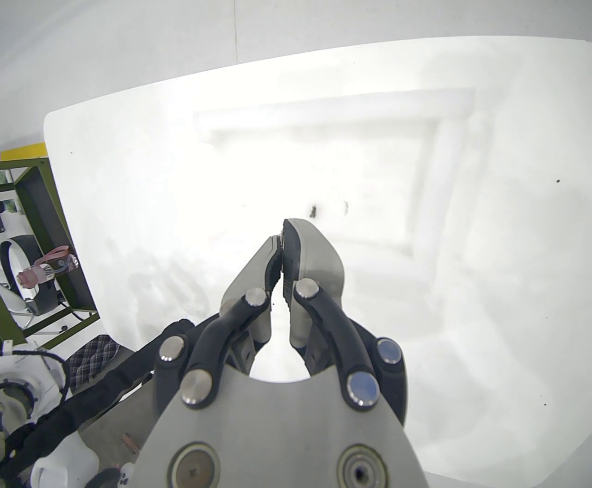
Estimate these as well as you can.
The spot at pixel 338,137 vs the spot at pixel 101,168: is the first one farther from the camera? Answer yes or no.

No

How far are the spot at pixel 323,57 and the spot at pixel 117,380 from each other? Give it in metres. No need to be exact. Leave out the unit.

0.41

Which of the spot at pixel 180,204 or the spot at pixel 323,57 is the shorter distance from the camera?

spot at pixel 323,57

